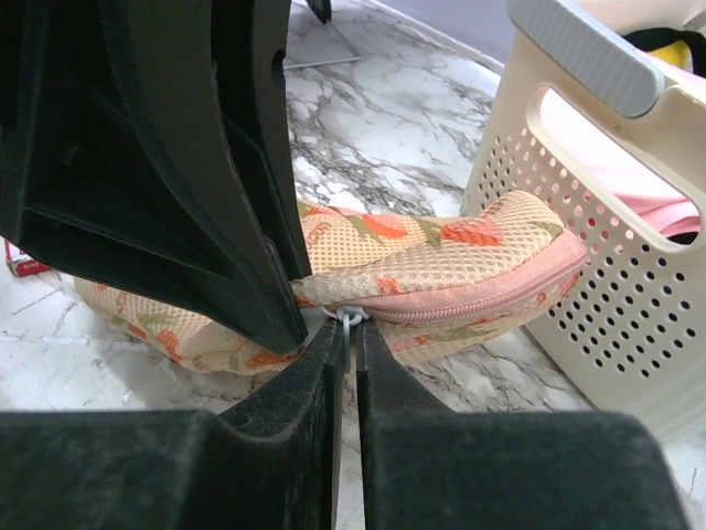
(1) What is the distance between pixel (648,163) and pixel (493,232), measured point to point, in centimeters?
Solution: 10.8 centimeters
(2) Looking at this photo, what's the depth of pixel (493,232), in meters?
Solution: 0.153 meters
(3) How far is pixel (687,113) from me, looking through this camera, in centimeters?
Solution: 18.7 centimeters
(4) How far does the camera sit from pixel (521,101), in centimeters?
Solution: 28.3 centimeters
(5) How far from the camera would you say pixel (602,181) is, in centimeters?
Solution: 28.2 centimeters
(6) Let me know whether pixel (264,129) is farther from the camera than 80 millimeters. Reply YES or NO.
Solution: YES
